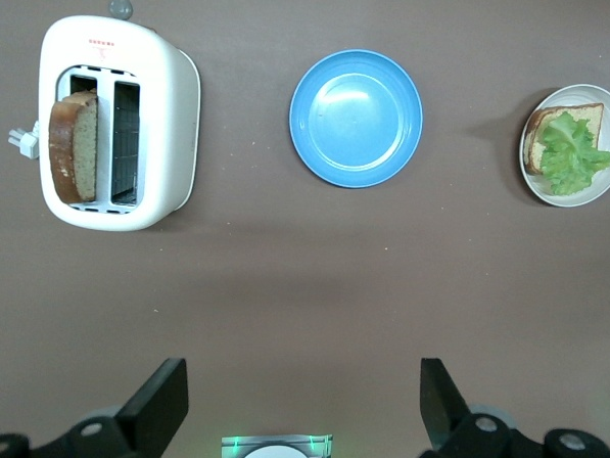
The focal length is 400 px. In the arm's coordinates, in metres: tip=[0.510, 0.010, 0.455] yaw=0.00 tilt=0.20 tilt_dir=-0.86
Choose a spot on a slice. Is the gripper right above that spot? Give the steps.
Slice: at (74, 116)
Going straight down, the gripper lands at: (285, 187)
Gap right in the image ~ -0.192 m
Gap up in the image ~ 0.108 m
Image right, in the arm's axes = (cos(yaw), sin(yaw)) = (cos(0.00), sin(0.00)) = (1.000, 0.000)
Image up, in the arm's axes = (-sin(yaw), cos(yaw)) = (0.000, 1.000)
Move = gap right * image right + gap up * image up = -0.192 * (1.000, 0.000) + 0.108 * (0.000, 1.000) = (-0.192, 0.108) m
Target = tip + move = (0.510, 0.010) + (-0.192, 0.108) = (0.318, 0.118) m
Length of the move = sqrt((-0.192)**2 + 0.108**2) = 0.220 m
Lined up (within 0.02 m)? 0.220 >= 0.02, so no
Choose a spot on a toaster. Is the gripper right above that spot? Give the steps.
Toaster: at (144, 80)
Going straight down, the gripper lands at: (285, 187)
Gap right in the image ~ -0.142 m
Gap up in the image ~ 0.144 m
Image right, in the arm's axes = (cos(yaw), sin(yaw)) = (cos(0.00), sin(0.00)) = (1.000, 0.000)
Image up, in the arm's axes = (-sin(yaw), cos(yaw)) = (0.000, 1.000)
Move = gap right * image right + gap up * image up = -0.142 * (1.000, 0.000) + 0.144 * (0.000, 1.000) = (-0.142, 0.144) m
Target = tip + move = (0.510, 0.010) + (-0.142, 0.144) = (0.368, 0.154) m
Length of the move = sqrt((-0.142)**2 + 0.144**2) = 0.202 m
Lined up (within 0.02 m)? 0.202 >= 0.02, so no
